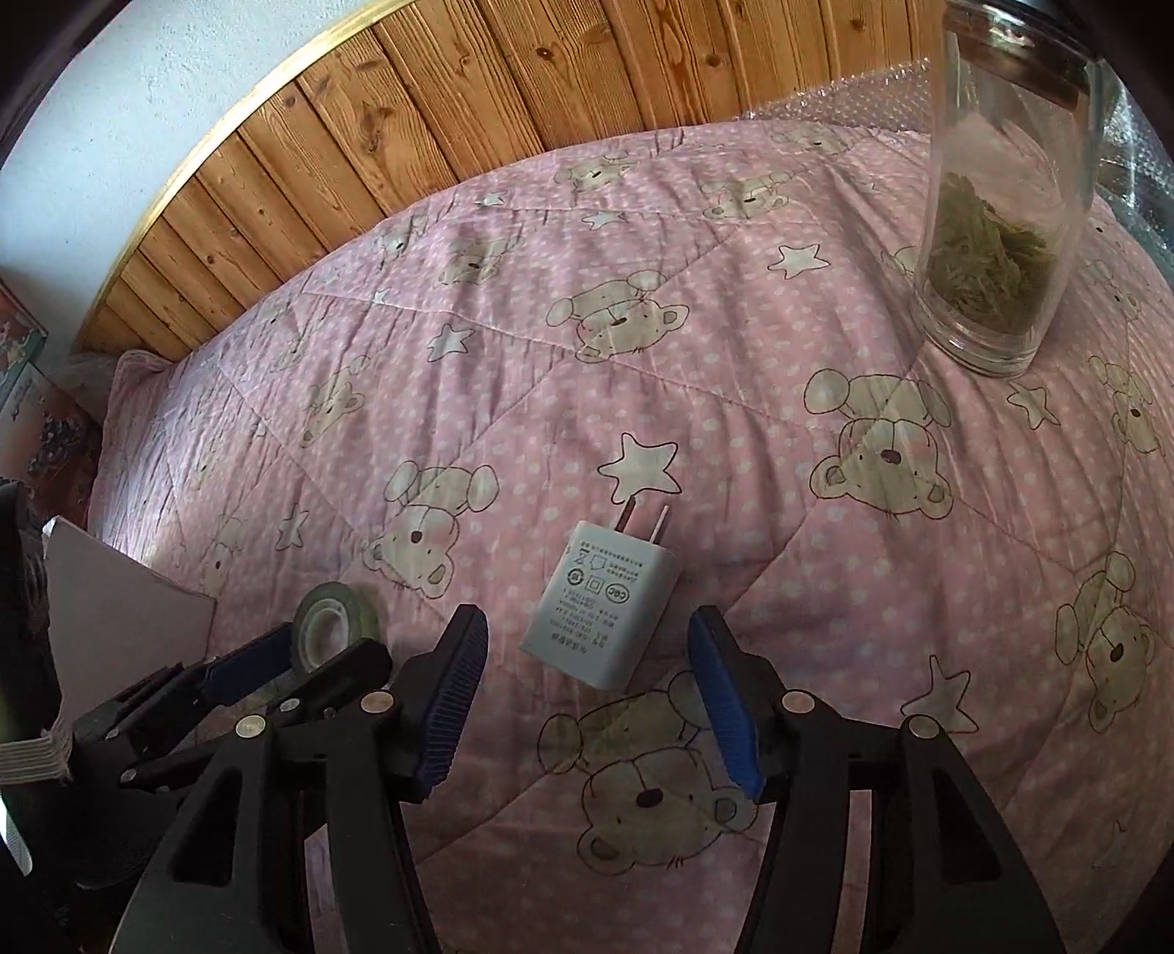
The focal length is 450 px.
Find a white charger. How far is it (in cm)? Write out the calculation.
Pixel: (605, 597)
Opposite edges: (559, 562), (663, 612)
Size in pixels = sqrt((663 - 559)^2 + (612 - 562)^2) = 115 px
Physical size: about 3.2 cm
Distance from the camera = focal length * physical size / size in pixels = 450 * 3.2 / 115 = 12.5 cm
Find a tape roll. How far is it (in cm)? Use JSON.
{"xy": [332, 617], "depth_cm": 16.0}
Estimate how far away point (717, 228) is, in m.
0.204
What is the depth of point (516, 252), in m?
0.248
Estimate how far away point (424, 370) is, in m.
0.217
